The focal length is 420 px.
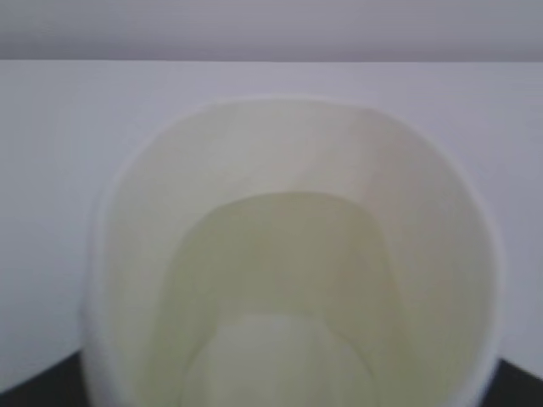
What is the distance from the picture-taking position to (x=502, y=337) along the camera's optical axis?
157 mm

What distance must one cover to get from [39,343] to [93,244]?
0.047 meters

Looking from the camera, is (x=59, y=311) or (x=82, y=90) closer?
(x=59, y=311)

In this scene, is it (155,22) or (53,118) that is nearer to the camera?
(53,118)

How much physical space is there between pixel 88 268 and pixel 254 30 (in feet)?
0.828

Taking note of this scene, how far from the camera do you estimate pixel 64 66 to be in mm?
315

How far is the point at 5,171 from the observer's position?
216 millimetres

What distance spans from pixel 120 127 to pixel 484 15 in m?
0.316

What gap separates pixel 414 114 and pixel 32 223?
0.777 ft

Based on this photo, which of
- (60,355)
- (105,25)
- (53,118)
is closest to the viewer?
(60,355)

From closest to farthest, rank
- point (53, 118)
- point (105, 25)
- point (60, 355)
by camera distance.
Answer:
point (60, 355) < point (53, 118) < point (105, 25)

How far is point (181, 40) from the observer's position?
351mm

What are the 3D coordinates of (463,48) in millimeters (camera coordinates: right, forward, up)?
(174, 382, 128)

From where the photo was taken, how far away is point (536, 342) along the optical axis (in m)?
0.156

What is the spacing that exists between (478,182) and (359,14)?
0.191 m

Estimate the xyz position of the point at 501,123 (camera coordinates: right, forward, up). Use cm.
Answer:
(15.4, 28.3, 4.5)

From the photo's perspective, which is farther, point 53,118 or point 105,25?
point 105,25

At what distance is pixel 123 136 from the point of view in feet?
0.813

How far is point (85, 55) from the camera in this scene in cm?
35.3

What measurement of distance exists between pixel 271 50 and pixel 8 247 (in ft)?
0.860

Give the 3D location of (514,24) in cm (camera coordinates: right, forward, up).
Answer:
(21.4, 37.1, 14.6)

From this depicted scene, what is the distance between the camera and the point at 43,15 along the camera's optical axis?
0.327 metres

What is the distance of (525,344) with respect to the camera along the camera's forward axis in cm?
15.4
